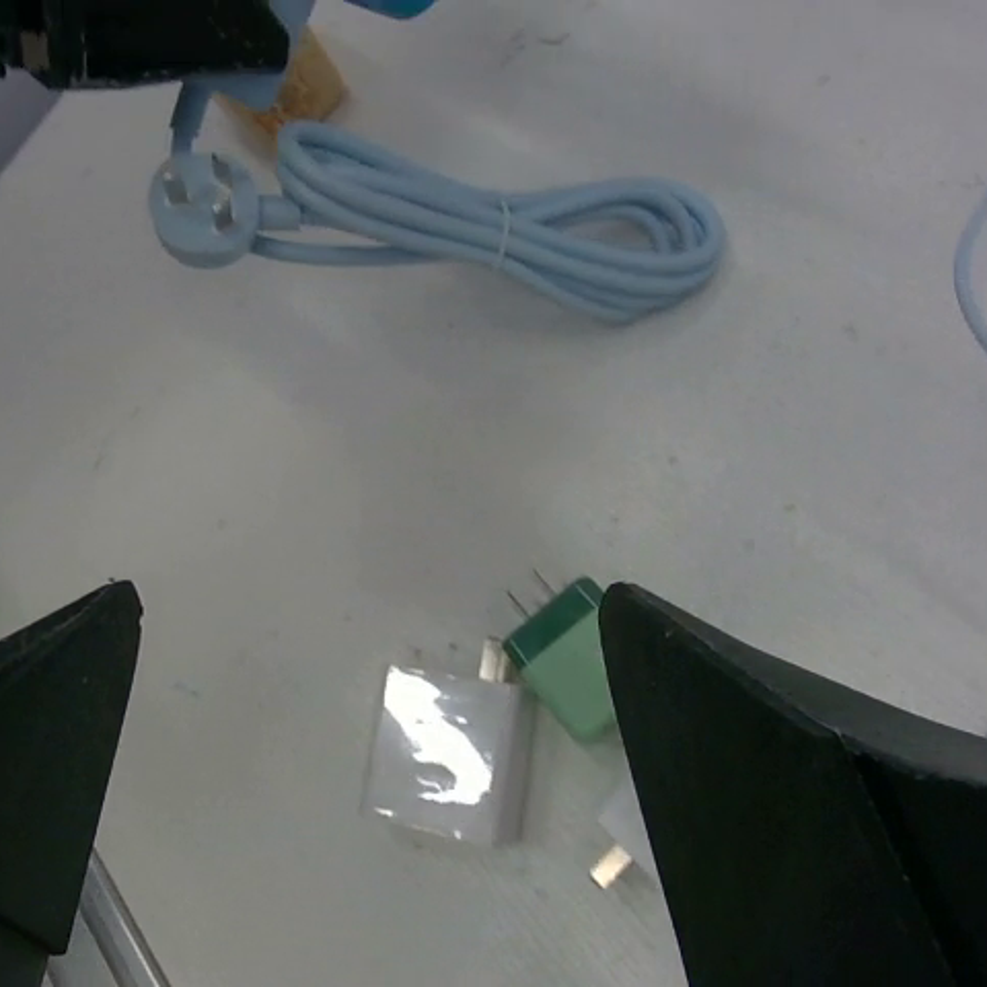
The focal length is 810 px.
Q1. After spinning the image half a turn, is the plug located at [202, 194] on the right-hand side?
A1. Yes

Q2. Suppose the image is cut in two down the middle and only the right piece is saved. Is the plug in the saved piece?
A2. No

